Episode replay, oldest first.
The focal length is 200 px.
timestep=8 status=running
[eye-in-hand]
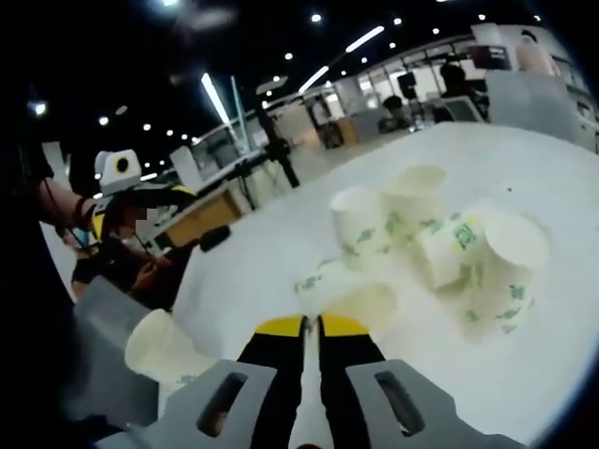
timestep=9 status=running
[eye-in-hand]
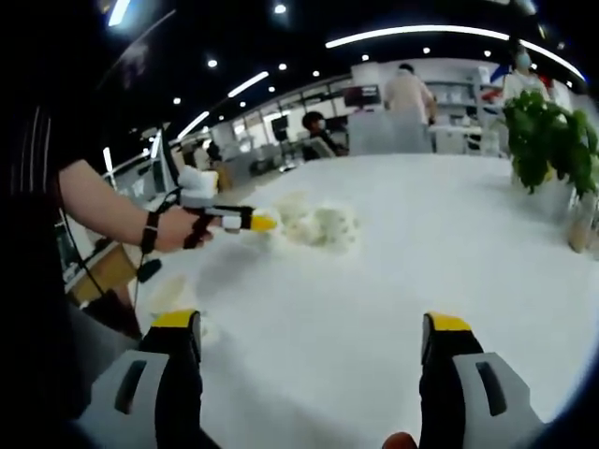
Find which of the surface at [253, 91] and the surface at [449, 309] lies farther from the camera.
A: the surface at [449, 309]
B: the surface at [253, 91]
B
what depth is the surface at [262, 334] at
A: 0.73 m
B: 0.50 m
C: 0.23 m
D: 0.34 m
C
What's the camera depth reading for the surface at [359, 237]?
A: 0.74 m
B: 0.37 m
B
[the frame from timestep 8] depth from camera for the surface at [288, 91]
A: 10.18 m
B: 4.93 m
B
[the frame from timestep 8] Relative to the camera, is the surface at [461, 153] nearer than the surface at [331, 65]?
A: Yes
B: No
A
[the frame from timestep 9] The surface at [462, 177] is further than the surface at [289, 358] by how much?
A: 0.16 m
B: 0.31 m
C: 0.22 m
B
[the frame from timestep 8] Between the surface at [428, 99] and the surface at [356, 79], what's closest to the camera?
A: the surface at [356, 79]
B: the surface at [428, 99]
B
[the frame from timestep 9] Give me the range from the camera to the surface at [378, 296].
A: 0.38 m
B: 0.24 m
B
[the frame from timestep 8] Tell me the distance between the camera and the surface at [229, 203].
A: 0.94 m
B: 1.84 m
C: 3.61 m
B
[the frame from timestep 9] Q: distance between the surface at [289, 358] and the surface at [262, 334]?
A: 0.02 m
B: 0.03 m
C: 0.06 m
C
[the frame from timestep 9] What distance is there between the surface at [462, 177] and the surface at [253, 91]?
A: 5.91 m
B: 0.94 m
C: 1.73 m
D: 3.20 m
A
